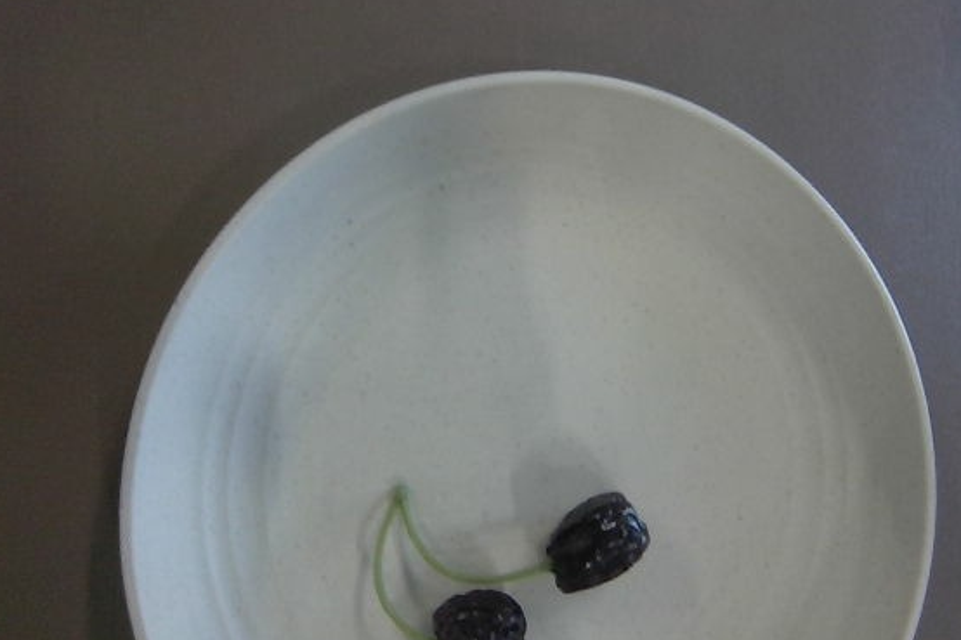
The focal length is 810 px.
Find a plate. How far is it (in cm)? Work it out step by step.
Pixel: (528, 292)
Opposite edges: (146, 372), (916, 372)
Size in pixels = 916 − 146 = 770 px
Physical size ≈ 19.3 cm
Depth = focal length × physical size ÷ size in pixels = 810 × 19.3 ÷ 770 = 20.3 cm
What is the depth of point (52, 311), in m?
0.199
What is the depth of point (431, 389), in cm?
21.5
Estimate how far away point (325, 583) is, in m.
0.205
